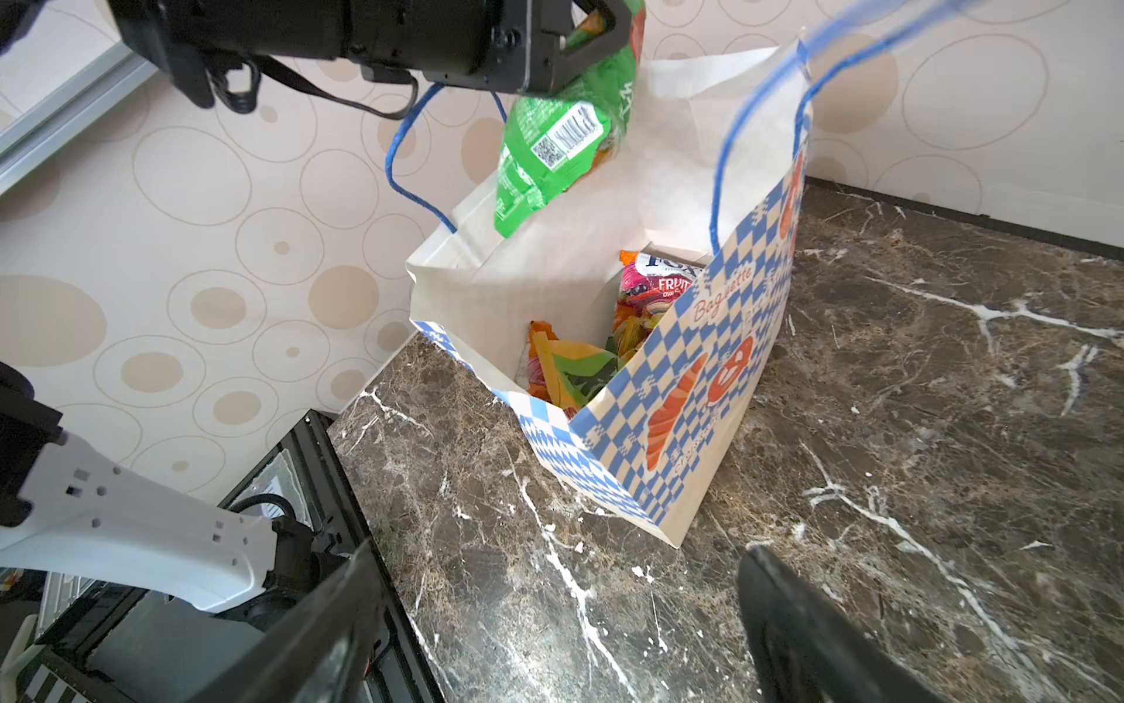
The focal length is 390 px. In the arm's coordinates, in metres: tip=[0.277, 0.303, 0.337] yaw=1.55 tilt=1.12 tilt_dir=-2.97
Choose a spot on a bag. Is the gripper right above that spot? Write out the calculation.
Bag: at (638, 450)
Spot straight below the gripper: (697, 623)
Error right in the image ~ 0.000 m
Error up in the image ~ 0.074 m
Image right, in the arm's axes = (cos(yaw), sin(yaw)) = (cos(1.55), sin(1.55)) = (0.021, 1.000)
Image up, in the arm's axes = (-sin(yaw), cos(yaw)) = (-1.000, 0.021)
Move = error right * image right + error up * image up = 0.000 * (0.021, 1.000) + 0.074 * (-1.000, 0.021) = (-0.074, 0.002) m
Goal = tip + move = (0.277, 0.303) + (-0.074, 0.002) = (0.203, 0.305) m
Distance to move = sqrt((-0.074)**2 + 0.002**2) = 0.074 m
Lined up (within 0.02 m)? 0.074 >= 0.02, so no
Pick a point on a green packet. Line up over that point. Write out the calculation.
Green packet: at (564, 133)
Spot straight below the gripper: (697, 623)
Error right in the image ~ 0.004 m
Error up in the image ~ 0.188 m
Image right, in the arm's axes = (cos(yaw), sin(yaw)) = (cos(1.55), sin(1.55)) = (0.021, 1.000)
Image up, in the arm's axes = (-sin(yaw), cos(yaw)) = (-1.000, 0.021)
Move = error right * image right + error up * image up = 0.004 * (0.021, 1.000) + 0.188 * (-1.000, 0.021) = (-0.188, 0.008) m
Goal = tip + move = (0.277, 0.303) + (-0.188, 0.008) = (0.089, 0.311) m
Distance to move = sqrt((-0.188)**2 + 0.008**2) = 0.188 m
Already lined up (within 0.02 m)? 0.188 >= 0.02, so no
